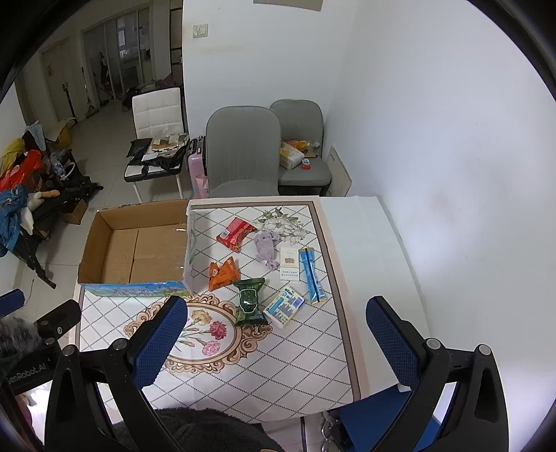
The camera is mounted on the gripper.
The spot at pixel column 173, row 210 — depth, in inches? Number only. 23.7
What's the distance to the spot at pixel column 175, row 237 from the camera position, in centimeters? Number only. 62.6
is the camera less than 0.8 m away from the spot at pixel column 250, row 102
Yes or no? no
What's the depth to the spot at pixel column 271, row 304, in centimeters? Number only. 55.5
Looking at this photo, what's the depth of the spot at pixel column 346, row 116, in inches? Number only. 43.1
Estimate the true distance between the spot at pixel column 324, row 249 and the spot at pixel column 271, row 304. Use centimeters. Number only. 25.4
